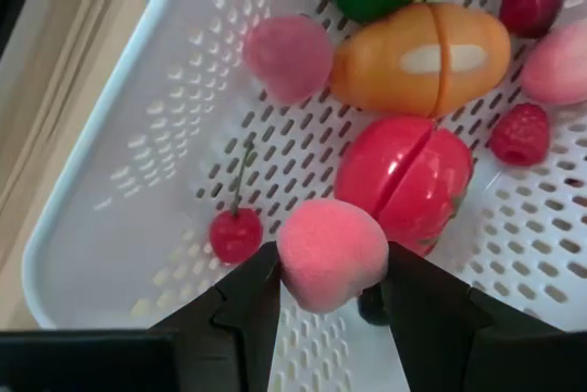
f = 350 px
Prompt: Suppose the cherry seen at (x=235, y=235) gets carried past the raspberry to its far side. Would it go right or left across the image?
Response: right

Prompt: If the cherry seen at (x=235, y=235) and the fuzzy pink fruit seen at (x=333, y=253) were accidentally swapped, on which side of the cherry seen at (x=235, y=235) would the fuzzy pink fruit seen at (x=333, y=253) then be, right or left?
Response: left

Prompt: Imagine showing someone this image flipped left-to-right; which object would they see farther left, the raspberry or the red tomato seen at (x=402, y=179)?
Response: the raspberry

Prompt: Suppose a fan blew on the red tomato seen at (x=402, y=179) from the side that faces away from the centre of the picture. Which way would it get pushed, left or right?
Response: left

